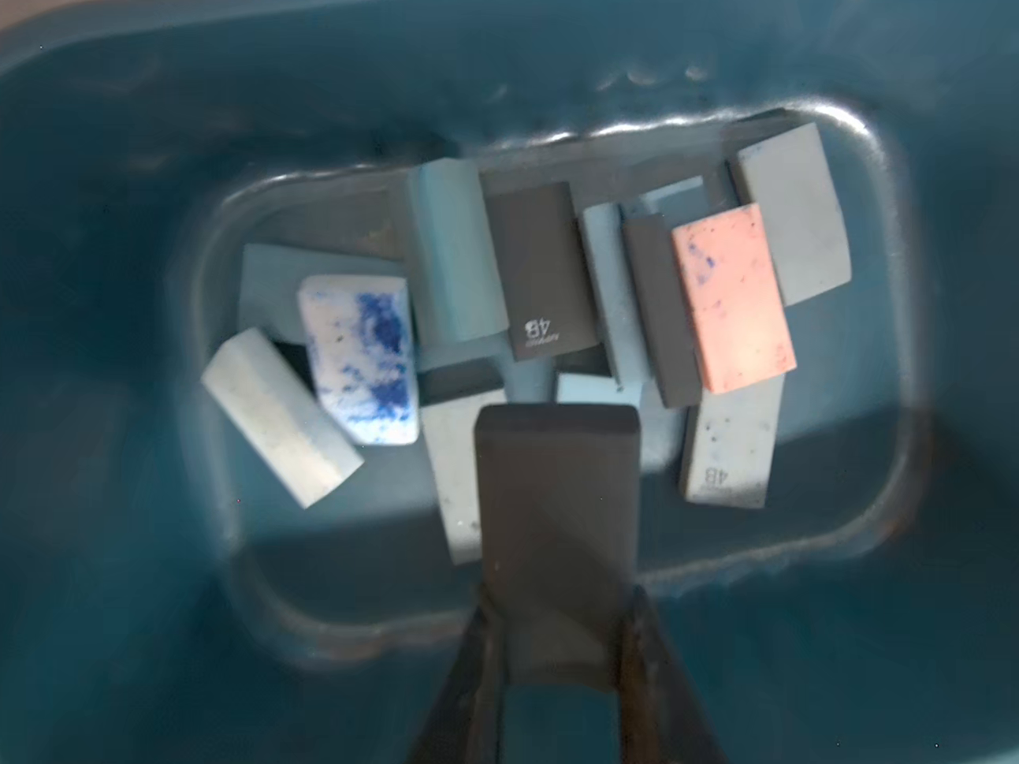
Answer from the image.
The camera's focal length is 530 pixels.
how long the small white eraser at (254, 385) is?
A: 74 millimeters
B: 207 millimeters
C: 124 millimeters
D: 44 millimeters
D
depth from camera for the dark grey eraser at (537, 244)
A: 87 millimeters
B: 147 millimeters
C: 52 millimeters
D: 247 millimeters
B
